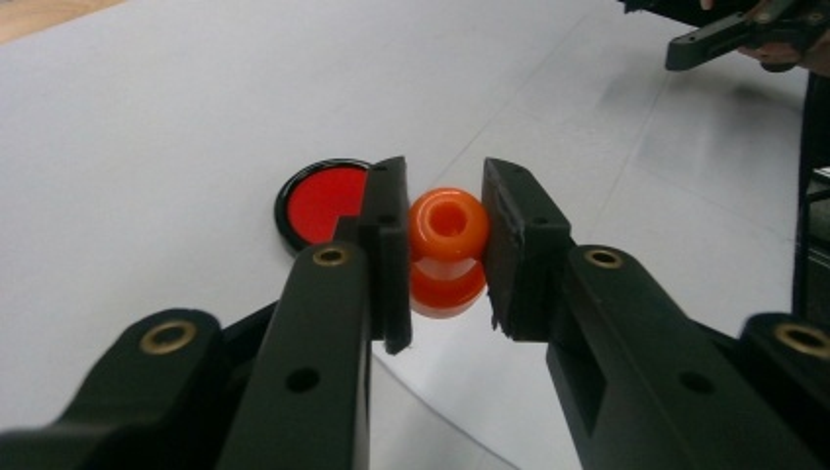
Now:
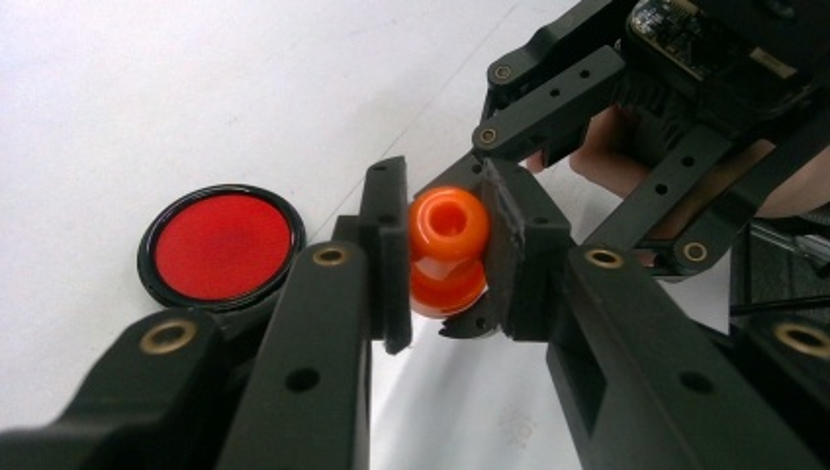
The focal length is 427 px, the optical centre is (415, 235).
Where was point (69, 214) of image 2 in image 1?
[211, 176]
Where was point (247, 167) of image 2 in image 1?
[352, 147]
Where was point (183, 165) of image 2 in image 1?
[299, 142]
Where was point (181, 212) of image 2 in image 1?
[304, 180]
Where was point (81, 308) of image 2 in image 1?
[226, 251]
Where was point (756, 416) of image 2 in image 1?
on the gripper
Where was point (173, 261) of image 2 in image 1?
[301, 218]
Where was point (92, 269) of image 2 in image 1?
[232, 221]
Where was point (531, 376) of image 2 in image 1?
hidden
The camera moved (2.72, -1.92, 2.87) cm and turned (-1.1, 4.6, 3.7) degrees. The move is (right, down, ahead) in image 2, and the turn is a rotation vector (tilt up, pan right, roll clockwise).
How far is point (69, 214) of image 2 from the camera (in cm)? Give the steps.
Match in image 1: (211, 176)
Lens distortion: small
Corrected for the turn = (211, 176) rotated by (1.1, -4.6, -3.7) degrees = (163, 180)
Shift in x = 163 - 69 = 94 px
Pixels from centre = 163 - 415 = -252 px
Depth = (focal length * move right - pixels from centre * move ahead) / shift = (427 * 2.72 - (-252) * 2.87) / 94 = (1161.44 - (-723.24)) / 94 = 1884.68 / 94 = 20.0 cm
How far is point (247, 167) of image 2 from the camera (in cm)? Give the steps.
Match in image 1: (352, 147)
Lens distortion: small
Corrected for the turn = (352, 147) rotated by (1.1, -4.6, -3.7) degrees = (310, 142)
Shift in x = 310 - 247 = 63 px
Pixels from centre = 310 - 415 = -105 px
Depth = (focal length * move right - pixels from centre * move ahead) / shift = (427 * 2.72 - (-105) * 2.87) / 63 = (1161.44 - (-301.35)) / 63 = 1462.79 / 63 = 23.2 cm
